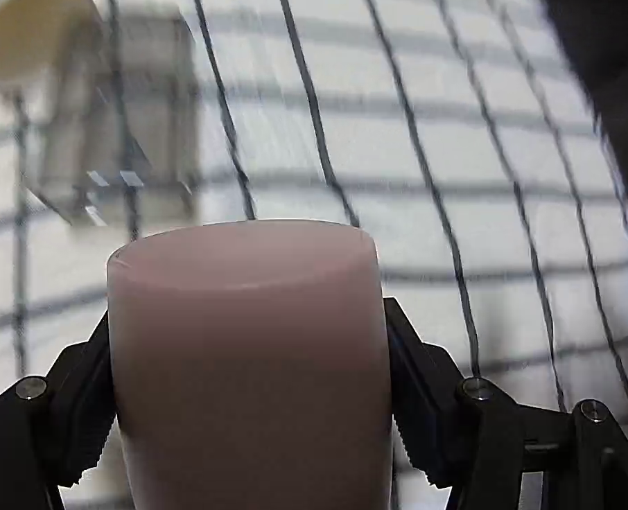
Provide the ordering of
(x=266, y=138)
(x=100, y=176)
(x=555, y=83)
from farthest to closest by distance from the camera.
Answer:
(x=555, y=83), (x=266, y=138), (x=100, y=176)

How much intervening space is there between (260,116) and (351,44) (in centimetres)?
8.7

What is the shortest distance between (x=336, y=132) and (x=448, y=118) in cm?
8.3

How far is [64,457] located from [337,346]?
0.056 m

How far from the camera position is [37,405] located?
0.223ft

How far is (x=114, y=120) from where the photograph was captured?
0.179m

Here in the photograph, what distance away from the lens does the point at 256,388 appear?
0.073 meters

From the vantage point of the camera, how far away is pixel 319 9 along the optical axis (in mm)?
262

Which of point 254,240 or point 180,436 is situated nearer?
point 180,436

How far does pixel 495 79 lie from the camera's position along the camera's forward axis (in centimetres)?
28.4

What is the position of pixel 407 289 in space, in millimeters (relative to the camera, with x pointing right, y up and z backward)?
(53, -20, -237)

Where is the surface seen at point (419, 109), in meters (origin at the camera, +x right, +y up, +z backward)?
(0.072, 0.093, -0.262)

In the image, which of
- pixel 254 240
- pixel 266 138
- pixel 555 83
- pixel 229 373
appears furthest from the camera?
pixel 555 83

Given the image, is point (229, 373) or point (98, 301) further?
point (98, 301)

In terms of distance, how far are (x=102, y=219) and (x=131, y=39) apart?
9.7 cm

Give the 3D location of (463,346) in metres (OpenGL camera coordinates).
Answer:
(0.089, -0.055, -0.237)

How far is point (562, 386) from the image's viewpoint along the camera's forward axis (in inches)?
9.61

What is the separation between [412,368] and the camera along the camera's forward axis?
3.67 inches

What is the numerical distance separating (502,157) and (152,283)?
0.262 meters

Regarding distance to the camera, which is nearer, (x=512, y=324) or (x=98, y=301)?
(x=98, y=301)

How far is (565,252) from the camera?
26.7cm

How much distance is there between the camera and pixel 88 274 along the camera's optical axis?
20.0 centimetres

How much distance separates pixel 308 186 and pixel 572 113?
0.245m
